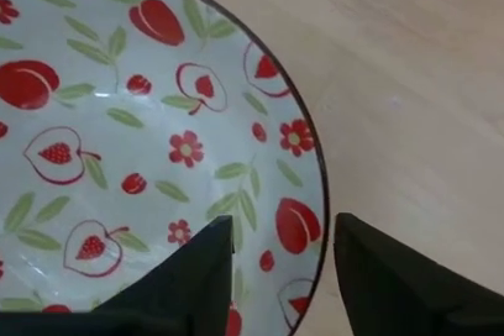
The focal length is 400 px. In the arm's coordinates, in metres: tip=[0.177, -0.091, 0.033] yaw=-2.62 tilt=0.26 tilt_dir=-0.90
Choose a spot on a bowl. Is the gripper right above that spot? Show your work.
Bowl: at (75, 114)
Where the gripper would land: (279, 228)
Error right in the picture ≈ -0.064 m
Error up in the picture ≈ 0.031 m
Picture right, in the arm's axes = (cos(yaw), sin(yaw)) = (cos(-2.62), sin(-2.62)) = (-0.867, -0.498)
Picture up, in the arm's axes = (-sin(yaw), cos(yaw)) = (0.498, -0.867)
Move = error right * picture right + error up * picture up = -0.064 * (-0.867, -0.498) + 0.031 * (0.498, -0.867) = (0.071, 0.005) m
New position = tip + move = (0.177, -0.091) + (0.071, 0.005) = (0.248, -0.086) m
Distance to move = sqrt(0.071^2 + 0.005^2) = 0.071 m
Lined up (within 0.02 m)? 0.071 >= 0.02, so no
